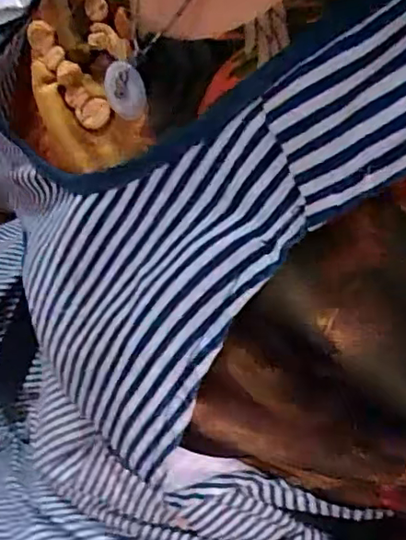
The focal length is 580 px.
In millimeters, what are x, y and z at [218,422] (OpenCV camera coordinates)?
(5, 54, 205)

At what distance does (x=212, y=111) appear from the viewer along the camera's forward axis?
0.165 metres

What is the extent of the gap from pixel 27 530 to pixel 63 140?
0.962ft

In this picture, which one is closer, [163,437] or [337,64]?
[337,64]

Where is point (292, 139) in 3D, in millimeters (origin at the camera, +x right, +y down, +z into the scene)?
(22, -32, 142)

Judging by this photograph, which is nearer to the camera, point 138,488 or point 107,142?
point 107,142

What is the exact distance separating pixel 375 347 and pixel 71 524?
1.042 ft

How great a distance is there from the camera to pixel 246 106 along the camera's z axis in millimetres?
151

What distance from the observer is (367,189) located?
0.129 m

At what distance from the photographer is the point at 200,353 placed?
0.183 meters

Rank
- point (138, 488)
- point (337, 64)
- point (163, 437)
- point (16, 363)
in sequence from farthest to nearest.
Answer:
point (16, 363) > point (138, 488) > point (163, 437) > point (337, 64)

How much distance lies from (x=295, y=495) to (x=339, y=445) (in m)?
0.173

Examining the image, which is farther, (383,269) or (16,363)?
(16,363)

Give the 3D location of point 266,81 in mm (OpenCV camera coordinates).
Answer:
(16, -48, 145)

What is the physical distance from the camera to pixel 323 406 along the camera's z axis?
17.4 centimetres

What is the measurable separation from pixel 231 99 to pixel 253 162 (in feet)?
0.064

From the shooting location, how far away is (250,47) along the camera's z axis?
151mm

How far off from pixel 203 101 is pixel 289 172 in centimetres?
4.3

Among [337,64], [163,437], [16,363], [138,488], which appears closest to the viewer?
[337,64]

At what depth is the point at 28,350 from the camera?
0.482 metres

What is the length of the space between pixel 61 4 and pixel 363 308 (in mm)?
166

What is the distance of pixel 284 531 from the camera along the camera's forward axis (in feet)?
1.138

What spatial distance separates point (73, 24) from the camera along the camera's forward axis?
0.221m
